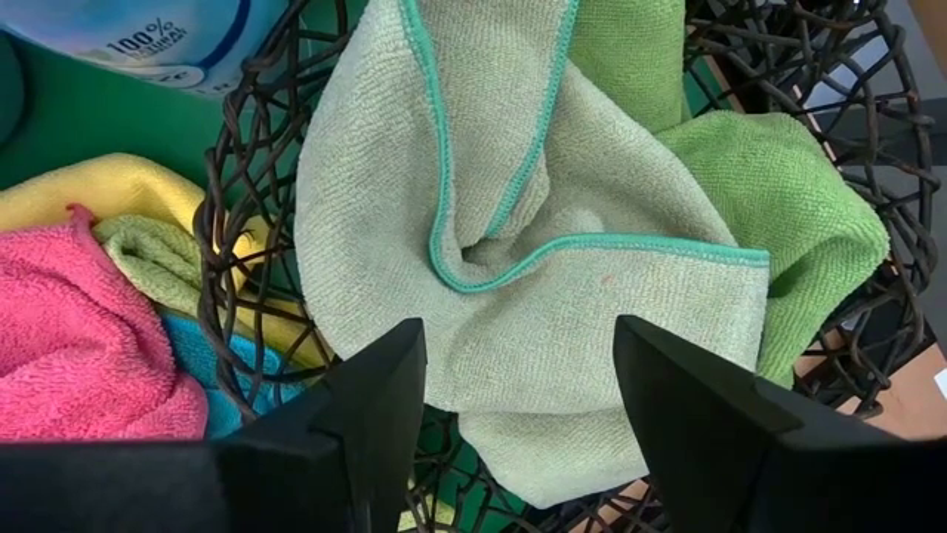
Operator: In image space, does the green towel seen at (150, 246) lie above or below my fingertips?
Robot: above
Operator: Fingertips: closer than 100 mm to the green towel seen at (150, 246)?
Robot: no
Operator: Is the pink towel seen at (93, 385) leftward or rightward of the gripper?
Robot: left
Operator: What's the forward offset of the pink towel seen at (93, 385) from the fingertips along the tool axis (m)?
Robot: 0.081 m
